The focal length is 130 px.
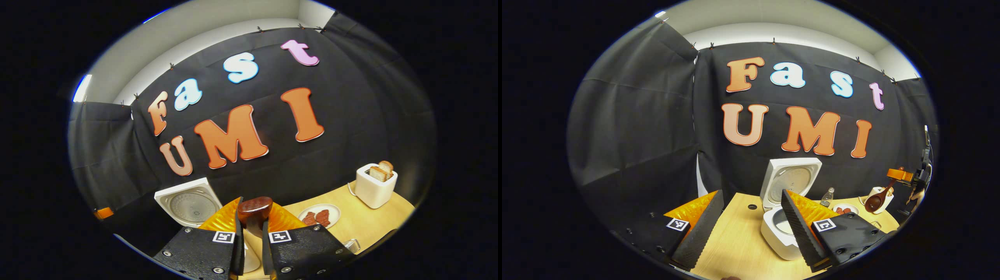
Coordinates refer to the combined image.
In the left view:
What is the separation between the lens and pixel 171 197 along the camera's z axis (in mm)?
339

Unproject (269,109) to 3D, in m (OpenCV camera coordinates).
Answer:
(0.102, -0.195, 0.613)

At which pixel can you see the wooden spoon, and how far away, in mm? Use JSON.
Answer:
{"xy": [255, 210], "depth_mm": 81}

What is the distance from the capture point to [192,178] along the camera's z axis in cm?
79.3

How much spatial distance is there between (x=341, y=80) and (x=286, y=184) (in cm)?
79.1

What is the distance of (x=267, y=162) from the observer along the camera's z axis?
656 mm

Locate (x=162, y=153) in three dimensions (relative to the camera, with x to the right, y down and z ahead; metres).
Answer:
(-0.737, 0.098, 0.841)

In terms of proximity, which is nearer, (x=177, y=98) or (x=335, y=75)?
(x=335, y=75)

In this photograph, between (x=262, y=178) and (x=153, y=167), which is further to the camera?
(x=153, y=167)

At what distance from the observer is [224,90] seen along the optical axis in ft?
2.095

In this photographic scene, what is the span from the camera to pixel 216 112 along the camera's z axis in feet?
2.173

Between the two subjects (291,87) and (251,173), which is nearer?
(291,87)

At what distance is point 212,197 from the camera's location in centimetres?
39.5

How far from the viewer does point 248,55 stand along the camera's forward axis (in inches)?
22.84

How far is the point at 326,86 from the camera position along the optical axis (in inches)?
21.01

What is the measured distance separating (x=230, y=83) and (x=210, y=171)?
0.611 meters

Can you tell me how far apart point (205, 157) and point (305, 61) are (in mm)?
891

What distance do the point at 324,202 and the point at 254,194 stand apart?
0.420 metres
